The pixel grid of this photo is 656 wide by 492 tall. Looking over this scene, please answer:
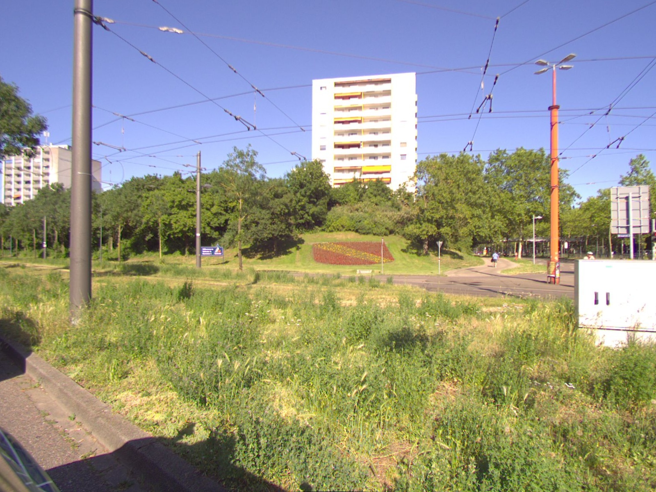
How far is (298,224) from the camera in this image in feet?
179

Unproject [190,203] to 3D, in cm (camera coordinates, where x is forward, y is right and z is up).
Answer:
(5295, -1763, 536)

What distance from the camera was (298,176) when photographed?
5215 centimetres

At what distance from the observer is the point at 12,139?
15.2 metres

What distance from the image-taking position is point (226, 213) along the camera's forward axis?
189 ft

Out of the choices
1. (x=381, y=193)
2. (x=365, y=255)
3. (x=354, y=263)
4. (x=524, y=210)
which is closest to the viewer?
(x=354, y=263)

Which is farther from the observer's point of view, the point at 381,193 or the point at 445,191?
the point at 381,193

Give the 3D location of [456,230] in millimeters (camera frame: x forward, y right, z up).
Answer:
(46413, 14657, 1703)

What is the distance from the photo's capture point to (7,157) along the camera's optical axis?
51.0 feet

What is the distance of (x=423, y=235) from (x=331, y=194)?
692 inches

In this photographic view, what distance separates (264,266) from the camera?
44.9 meters

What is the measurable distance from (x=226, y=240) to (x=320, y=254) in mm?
14849

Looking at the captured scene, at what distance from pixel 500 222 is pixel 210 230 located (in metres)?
47.8

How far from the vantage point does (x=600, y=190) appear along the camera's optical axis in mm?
66493

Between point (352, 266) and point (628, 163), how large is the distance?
41037 mm

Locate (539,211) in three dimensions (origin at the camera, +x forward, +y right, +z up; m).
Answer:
(66.31, 34.70, 5.49)

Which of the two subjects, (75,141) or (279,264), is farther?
(279,264)

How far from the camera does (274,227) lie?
44.2m

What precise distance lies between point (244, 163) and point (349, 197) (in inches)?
1386

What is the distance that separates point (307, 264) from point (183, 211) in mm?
25424

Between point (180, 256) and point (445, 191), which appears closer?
point (445, 191)

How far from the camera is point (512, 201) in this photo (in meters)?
70.7

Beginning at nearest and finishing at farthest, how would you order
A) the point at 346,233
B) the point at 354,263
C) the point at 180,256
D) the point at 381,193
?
1. the point at 354,263
2. the point at 346,233
3. the point at 180,256
4. the point at 381,193
